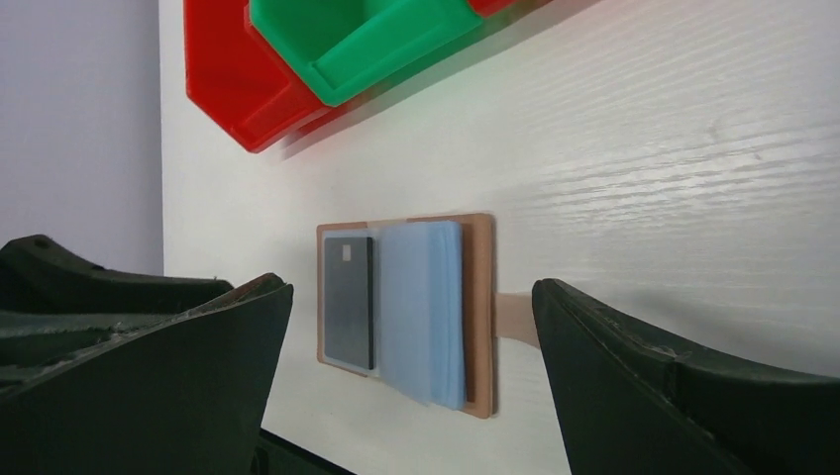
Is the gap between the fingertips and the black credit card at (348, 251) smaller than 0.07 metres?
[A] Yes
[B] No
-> B
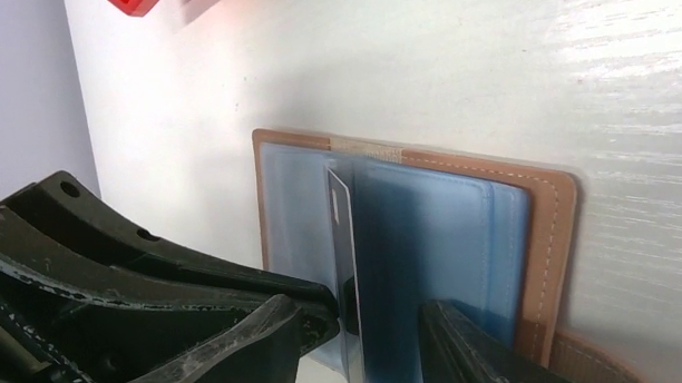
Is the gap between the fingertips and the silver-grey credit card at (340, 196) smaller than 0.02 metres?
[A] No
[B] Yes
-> A
